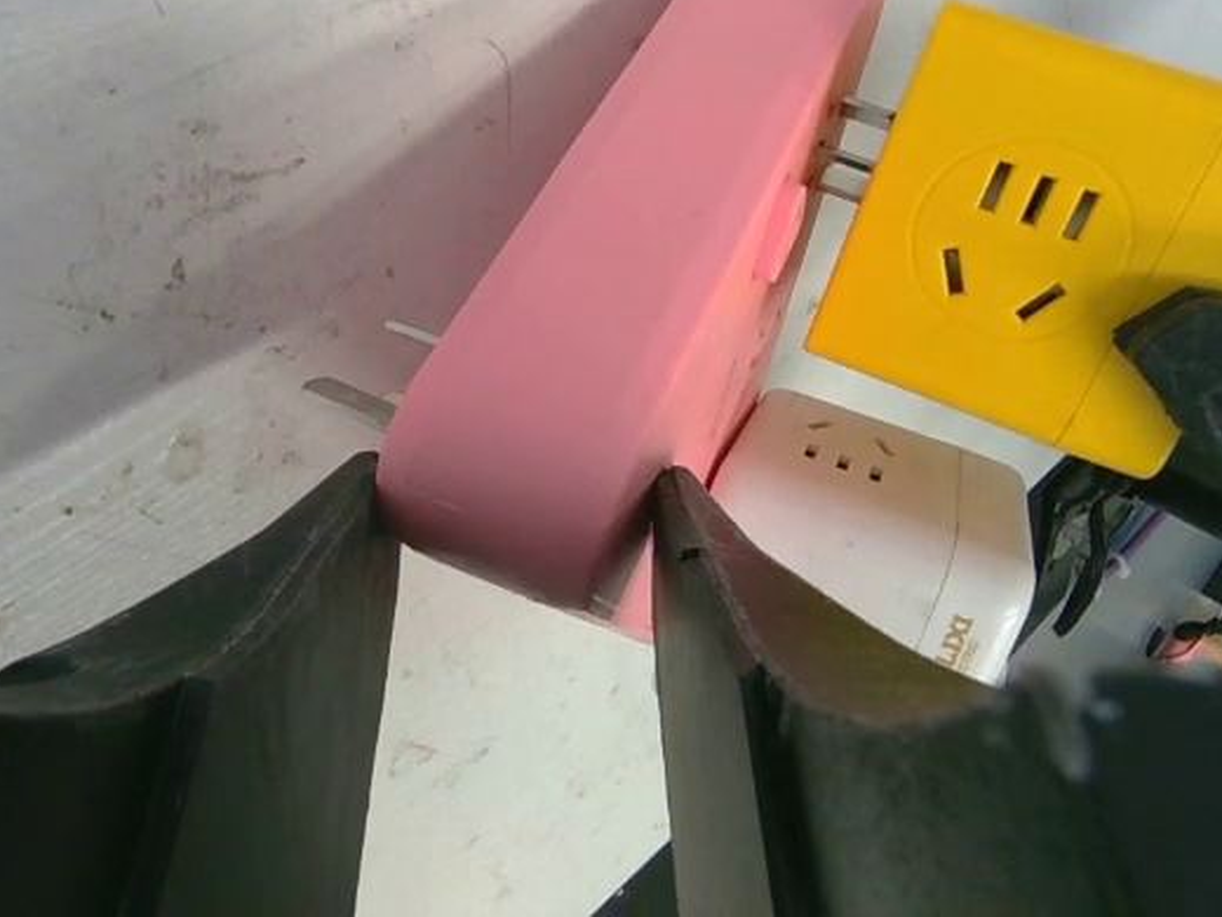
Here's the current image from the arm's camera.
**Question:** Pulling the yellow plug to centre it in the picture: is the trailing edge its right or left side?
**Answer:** right

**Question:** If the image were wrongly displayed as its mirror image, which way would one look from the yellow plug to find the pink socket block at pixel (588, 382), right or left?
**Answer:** right

